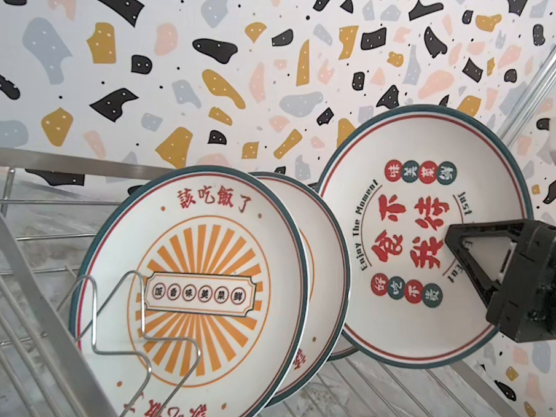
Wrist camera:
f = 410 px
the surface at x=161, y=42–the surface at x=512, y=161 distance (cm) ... 40.6
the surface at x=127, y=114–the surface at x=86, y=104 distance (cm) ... 4.1
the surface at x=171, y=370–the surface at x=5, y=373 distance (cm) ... 10.9
